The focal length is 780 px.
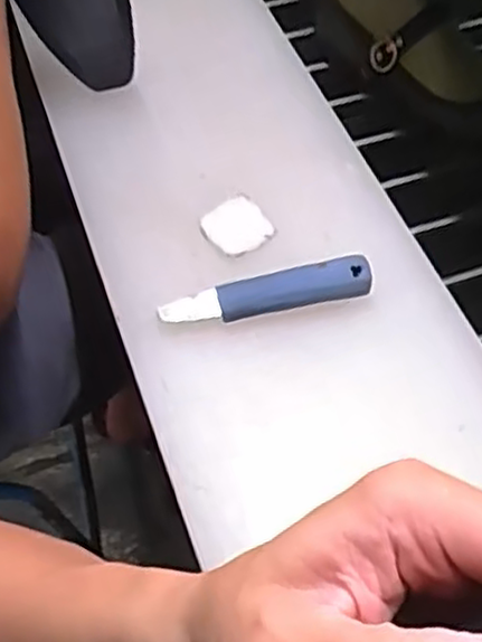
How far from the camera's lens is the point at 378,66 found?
0.769 m

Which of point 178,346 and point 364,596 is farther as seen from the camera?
point 178,346

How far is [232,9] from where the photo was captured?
0.880 m

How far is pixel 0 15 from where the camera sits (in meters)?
0.579

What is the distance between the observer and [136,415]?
130.8 cm

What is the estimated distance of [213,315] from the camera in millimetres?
576

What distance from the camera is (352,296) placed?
1.906 ft

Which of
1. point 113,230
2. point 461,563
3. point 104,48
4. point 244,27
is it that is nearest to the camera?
point 461,563

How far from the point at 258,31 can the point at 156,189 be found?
0.864ft

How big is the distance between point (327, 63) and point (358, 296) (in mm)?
387

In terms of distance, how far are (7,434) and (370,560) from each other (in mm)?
617

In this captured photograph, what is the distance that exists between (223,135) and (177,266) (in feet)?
0.505

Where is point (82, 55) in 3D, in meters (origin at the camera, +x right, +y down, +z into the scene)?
(-0.148, -0.249, 0.771)

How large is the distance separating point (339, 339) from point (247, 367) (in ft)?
0.231

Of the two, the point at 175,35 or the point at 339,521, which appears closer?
the point at 339,521

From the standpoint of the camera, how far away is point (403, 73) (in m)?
0.774

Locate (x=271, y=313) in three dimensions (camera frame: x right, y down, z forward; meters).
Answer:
(0.023, -0.005, 0.576)

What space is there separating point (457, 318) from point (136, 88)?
381mm

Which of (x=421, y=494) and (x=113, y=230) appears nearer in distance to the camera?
(x=421, y=494)

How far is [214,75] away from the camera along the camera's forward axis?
78.8cm

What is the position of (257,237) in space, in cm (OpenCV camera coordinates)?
(1.4, -6.4, 62.2)

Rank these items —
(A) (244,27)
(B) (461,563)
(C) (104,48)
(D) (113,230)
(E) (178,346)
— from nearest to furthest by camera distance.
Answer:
1. (B) (461,563)
2. (E) (178,346)
3. (D) (113,230)
4. (C) (104,48)
5. (A) (244,27)

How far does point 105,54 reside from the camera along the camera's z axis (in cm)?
77.5
